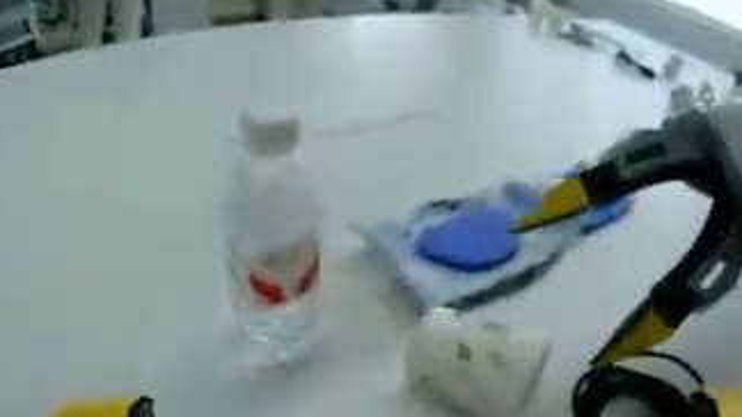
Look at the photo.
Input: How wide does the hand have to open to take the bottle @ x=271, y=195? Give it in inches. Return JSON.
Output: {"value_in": 2.1}
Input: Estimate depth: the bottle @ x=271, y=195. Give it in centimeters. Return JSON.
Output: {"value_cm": 25.6}
